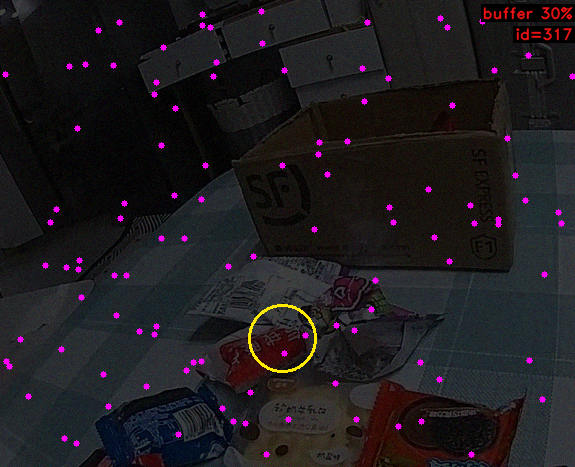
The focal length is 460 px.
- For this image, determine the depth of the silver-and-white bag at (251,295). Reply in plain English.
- The estimated depth of the silver-and-white bag at (251,295) from the camera is 0.316 m.
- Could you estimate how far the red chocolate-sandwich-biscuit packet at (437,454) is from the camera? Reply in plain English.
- The distance between the camera and the red chocolate-sandwich-biscuit packet at (437,454) comes out to 0.161 m.
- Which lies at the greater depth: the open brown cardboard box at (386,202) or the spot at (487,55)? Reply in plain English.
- Ranking the open brown cardboard box at (386,202) and the spot at (487,55) by depth, the farther comes out as the spot at (487,55).
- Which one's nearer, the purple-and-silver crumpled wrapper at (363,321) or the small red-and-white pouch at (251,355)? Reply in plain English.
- Of the purple-and-silver crumpled wrapper at (363,321) and the small red-and-white pouch at (251,355), the lower depth value goes to the purple-and-silver crumpled wrapper.
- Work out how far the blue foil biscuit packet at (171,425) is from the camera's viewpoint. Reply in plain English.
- The photo places the blue foil biscuit packet at (171,425) at a depth of 0.224 m.
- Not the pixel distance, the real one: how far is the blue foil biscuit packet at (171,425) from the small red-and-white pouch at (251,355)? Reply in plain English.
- Going straight from the blue foil biscuit packet at (171,425) to the small red-and-white pouch at (251,355) covers 0.061 m.
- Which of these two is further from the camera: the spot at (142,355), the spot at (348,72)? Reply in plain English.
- Of the spot at (142,355) and the spot at (348,72), the more remote from the camera is the spot at (348,72).
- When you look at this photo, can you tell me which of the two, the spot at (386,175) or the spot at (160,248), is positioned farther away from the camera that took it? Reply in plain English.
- Between the spot at (386,175) and the spot at (160,248), the object deeper in the scene is the spot at (160,248).
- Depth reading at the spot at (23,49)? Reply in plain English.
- The distance between the lens and the spot at (23,49) is 2.070 m.
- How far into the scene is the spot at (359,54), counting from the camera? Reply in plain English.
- Measured from the camera, the spot at (359,54) is 1.538 m away.
